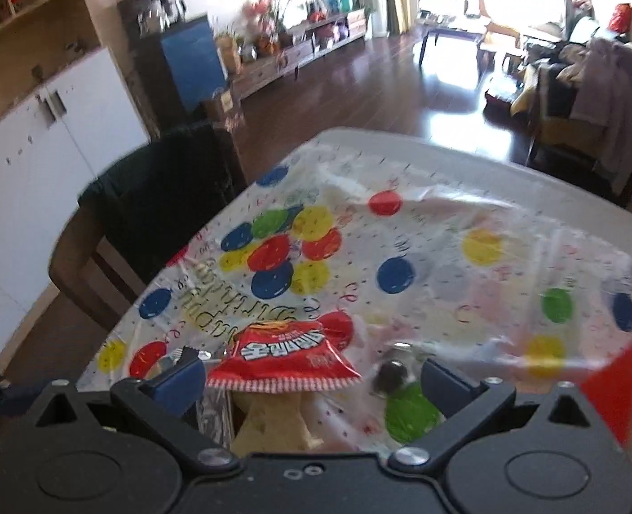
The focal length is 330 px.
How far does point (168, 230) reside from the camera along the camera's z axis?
607mm

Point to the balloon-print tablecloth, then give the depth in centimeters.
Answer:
(412, 228), 37.3 centimeters

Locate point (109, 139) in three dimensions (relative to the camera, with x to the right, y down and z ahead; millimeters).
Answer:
(-1148, -681, 1537)

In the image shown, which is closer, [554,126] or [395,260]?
[395,260]

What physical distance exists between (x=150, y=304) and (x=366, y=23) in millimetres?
4470

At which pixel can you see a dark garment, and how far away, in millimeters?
[160, 192], 577 millimeters

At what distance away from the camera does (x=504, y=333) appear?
26.9 centimetres

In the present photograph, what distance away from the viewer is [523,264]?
314mm

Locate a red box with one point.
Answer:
[614,381]

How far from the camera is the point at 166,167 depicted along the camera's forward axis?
57.6 cm

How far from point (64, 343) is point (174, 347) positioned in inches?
58.75

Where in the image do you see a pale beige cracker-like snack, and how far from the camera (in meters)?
(272, 419), 0.216 meters

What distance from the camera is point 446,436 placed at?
6.1 centimetres

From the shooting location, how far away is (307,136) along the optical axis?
2.10 meters

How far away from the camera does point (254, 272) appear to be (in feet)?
1.19

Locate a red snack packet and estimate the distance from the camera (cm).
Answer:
(286, 354), 22.5 cm

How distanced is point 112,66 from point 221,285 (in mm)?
1806

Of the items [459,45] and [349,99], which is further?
[459,45]

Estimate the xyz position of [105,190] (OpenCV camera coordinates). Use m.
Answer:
(-0.371, -0.124, 0.503)

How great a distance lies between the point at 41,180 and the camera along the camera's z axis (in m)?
1.25

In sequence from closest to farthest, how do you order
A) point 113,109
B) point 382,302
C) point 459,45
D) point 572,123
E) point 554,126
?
point 382,302 → point 572,123 → point 554,126 → point 113,109 → point 459,45

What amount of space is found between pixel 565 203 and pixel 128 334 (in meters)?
0.58
